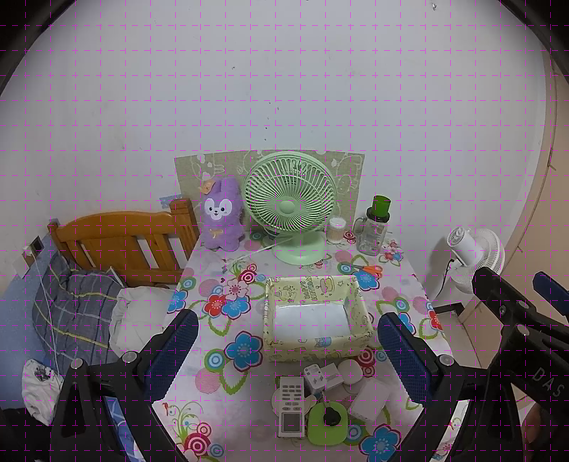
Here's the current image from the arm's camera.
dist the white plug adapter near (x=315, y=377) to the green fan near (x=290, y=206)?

Looks like 13.6 inches.

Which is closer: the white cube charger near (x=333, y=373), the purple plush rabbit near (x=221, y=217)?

The white cube charger is nearer the lens.

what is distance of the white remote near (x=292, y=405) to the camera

The camera is 12.3 inches from the white remote near (x=292, y=405).

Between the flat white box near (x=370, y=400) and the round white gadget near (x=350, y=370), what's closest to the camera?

The flat white box is nearer.

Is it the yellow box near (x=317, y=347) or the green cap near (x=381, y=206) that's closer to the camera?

Should be the yellow box.

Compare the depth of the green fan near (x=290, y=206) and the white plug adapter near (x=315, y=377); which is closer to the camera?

Pretty sure it's the white plug adapter.

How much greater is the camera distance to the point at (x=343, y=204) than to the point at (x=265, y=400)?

Approximately 14.8 inches.

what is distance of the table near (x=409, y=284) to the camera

The depth is 22.2 inches.

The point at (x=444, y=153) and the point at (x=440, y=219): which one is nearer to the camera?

Pretty sure it's the point at (x=444, y=153).

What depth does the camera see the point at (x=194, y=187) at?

25.8 inches, roughly.

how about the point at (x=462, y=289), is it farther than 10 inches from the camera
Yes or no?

Yes.

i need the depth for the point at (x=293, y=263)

Around 25.1 inches.

